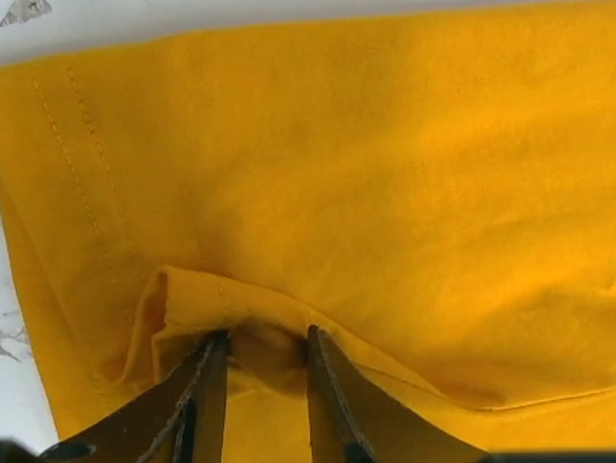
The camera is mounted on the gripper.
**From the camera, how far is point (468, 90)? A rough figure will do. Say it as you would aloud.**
Fifteen centimetres.

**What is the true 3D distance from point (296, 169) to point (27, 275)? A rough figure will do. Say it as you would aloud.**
Seven centimetres.

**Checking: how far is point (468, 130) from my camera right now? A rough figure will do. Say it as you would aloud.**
Fifteen centimetres.

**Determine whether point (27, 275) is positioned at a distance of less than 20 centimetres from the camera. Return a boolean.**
True

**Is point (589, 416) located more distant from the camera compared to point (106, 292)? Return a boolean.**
True

